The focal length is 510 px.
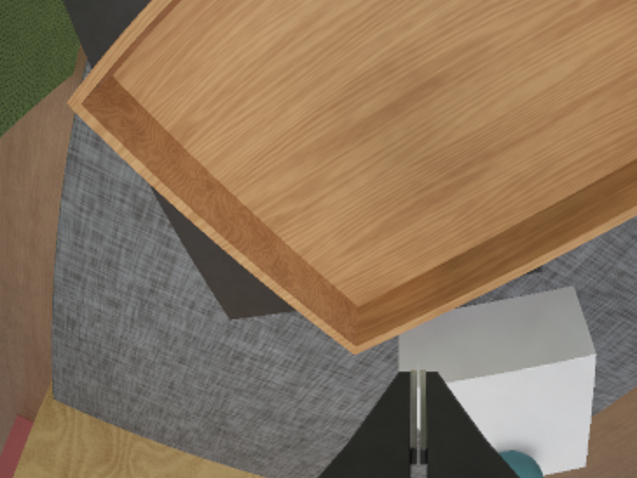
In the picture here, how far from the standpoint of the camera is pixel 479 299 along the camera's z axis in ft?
1.20

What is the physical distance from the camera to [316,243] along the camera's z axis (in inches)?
13.52

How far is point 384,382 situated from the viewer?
44.7cm

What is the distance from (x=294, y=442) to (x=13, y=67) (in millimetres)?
738

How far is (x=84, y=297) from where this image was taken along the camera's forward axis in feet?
1.38

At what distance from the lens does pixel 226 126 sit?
29.4 centimetres

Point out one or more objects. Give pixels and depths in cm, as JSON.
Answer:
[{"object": "tray", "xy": [416, 68], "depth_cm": 25.6}, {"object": "box", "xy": [515, 372], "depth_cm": 31.3}]

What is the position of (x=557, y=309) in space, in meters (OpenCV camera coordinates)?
(0.170, 0.052, 0.335)

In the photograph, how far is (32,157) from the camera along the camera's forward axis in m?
1.19

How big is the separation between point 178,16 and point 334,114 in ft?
0.34

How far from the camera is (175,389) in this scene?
0.50 meters

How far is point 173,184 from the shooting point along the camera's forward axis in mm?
286

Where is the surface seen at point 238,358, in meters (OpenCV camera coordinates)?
(-0.074, 0.106, 0.447)

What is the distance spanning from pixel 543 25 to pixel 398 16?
0.08m
